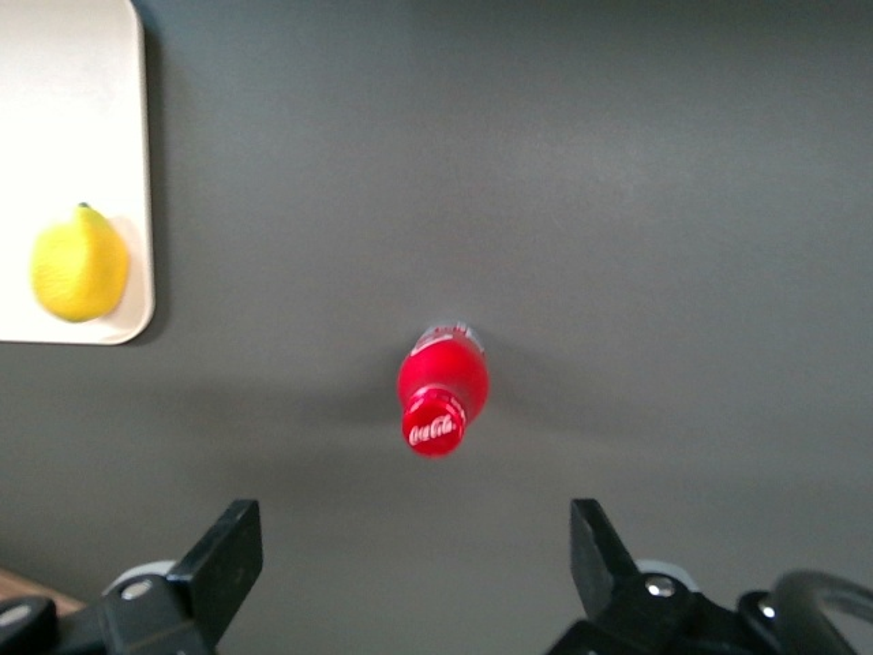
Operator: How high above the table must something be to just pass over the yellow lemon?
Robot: Its top is 4.5 cm up.
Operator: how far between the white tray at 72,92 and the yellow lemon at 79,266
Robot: Around 13.8 cm.
